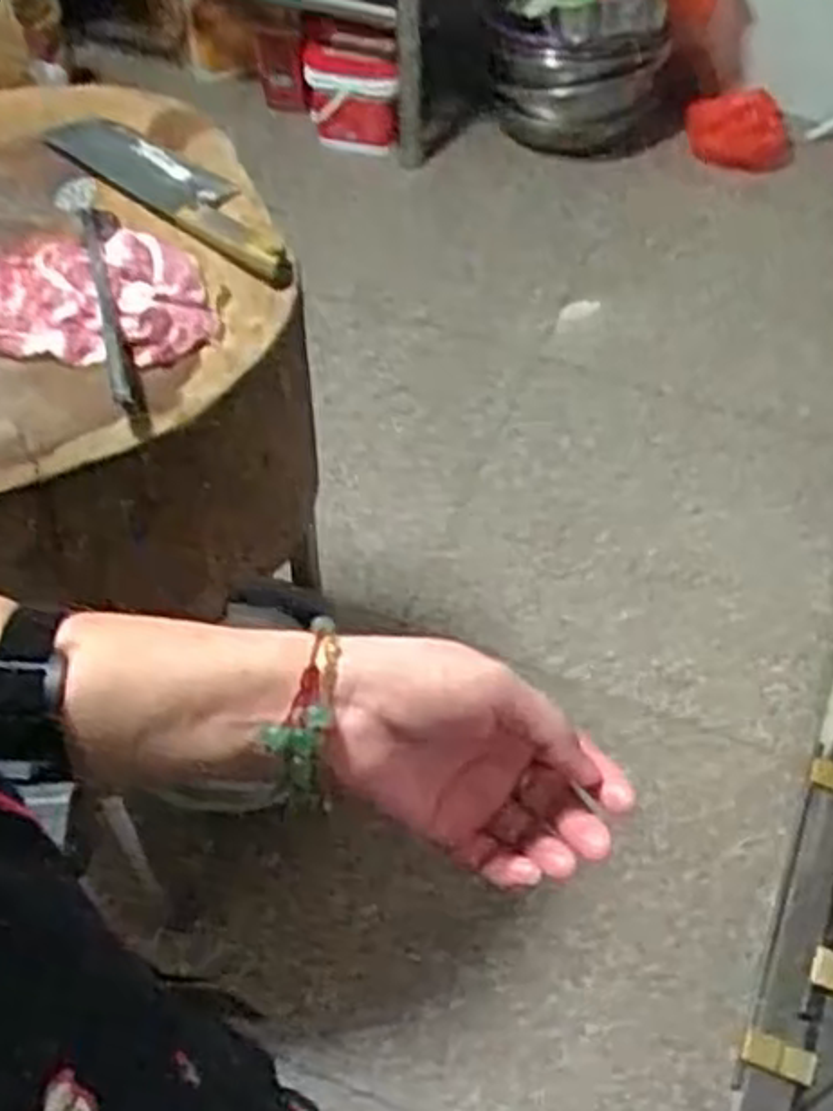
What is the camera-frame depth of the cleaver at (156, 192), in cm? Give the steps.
Edges: (53, 128), (294, 276)
Physical span parallel to the image plane ≈ 24.5 cm
Apparent span = √((294 - 53)² + (276 - 128)²) = 283 px
Focal length ≈ 1190 px
Distance = focal length × physical span / apparent span = 1190 × 24.5 / 283 = 103.0 cm
